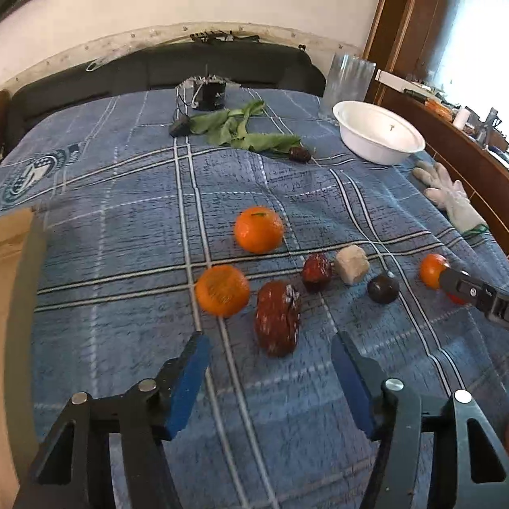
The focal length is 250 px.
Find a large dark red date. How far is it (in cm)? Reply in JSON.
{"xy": [278, 318], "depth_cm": 13.3}
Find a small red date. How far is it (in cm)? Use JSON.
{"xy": [316, 272], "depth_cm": 16.6}
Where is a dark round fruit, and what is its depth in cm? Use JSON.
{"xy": [383, 287], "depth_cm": 16.7}
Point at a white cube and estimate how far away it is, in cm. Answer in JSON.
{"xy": [351, 264], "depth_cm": 16.6}
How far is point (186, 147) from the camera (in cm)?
23.6
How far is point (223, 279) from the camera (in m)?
0.140
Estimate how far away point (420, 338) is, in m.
0.162
